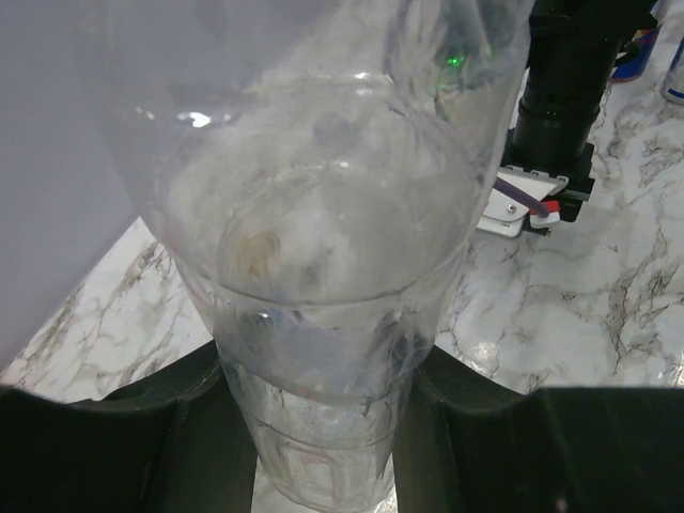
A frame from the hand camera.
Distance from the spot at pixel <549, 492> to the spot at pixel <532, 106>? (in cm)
~34.5 cm
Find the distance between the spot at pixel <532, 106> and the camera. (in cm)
~32.3 cm
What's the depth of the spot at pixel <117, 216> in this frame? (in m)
~0.638 m
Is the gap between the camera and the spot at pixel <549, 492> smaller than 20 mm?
no
